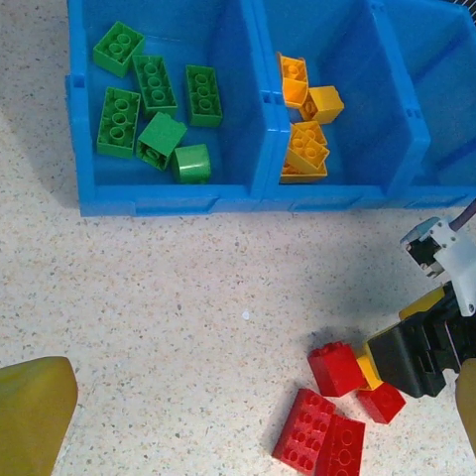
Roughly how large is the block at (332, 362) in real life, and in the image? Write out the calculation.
Real span: about 4.5 cm
Opposite edges: (326, 345), (345, 394)
Span in pixels = sqrt((345 - 326)^2 + (394 - 345)^2) = 53 px
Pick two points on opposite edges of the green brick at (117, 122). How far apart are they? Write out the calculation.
Real span: about 3.4 cm
Opposite edges: (100, 120), (136, 125)
Span in pixels = sqrt((136 - 100)^2 + (125 - 120)^2) = 36 px
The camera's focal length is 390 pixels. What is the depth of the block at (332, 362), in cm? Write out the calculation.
Depth = focal length * real span / span in pixels = 390 * 4.5 / 53 = 33.1 cm
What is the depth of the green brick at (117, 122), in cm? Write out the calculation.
Depth = focal length * real span / span in pixels = 390 * 3.4 / 36 = 36.8 cm
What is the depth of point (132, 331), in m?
0.329
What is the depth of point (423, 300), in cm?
37.7
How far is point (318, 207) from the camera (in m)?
0.402
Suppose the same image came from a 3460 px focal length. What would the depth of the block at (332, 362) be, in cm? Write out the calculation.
Depth = focal length * real span / span in pixels = 3460 * 4.5 / 53 = 293.8 cm
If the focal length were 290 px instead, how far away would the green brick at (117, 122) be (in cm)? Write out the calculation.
Depth = focal length * real span / span in pixels = 290 * 3.4 / 36 = 27.4 cm
